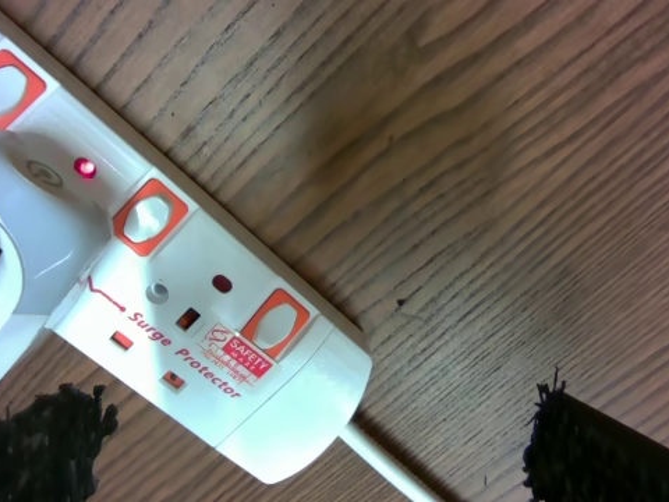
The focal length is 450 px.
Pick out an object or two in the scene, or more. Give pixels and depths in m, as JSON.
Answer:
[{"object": "white plug", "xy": [53, 230], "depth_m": 0.109}, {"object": "small red light", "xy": [85, 168], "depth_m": 0.134}]

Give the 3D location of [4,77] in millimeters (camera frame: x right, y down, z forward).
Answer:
(-96, -51, 127)

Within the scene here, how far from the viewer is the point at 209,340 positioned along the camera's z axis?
0.152 meters

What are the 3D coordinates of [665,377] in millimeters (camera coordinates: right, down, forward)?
(143, 54, 198)

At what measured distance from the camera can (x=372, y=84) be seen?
155mm

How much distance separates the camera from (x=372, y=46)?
152mm

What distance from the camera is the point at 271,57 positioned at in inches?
5.93

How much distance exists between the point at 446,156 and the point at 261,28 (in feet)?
0.255

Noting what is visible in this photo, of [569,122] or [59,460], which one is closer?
[59,460]

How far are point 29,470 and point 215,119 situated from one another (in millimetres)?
117

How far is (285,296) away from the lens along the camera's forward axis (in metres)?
0.155

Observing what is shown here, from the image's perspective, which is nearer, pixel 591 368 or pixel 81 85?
pixel 81 85

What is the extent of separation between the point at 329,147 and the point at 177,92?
55 mm

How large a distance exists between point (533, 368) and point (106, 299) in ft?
0.555

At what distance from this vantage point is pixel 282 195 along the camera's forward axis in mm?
165

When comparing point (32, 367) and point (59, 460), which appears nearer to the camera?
point (59, 460)

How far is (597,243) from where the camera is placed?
0.583ft

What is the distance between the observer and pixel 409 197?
16.8 cm
